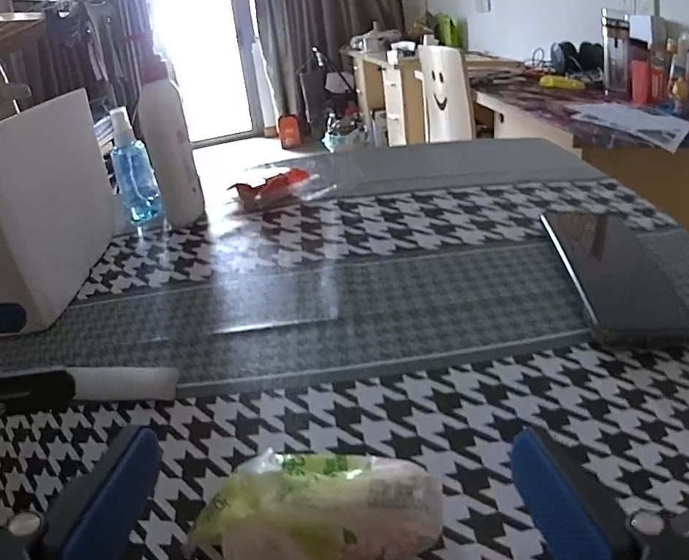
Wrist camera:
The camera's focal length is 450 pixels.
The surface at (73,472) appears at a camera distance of 7.1 in.
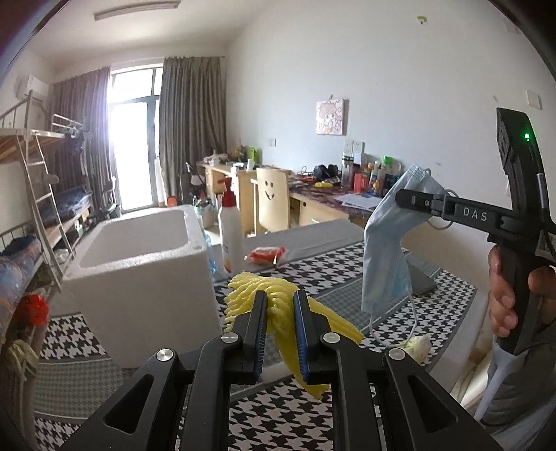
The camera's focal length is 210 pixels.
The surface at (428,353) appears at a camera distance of 9.1 in.
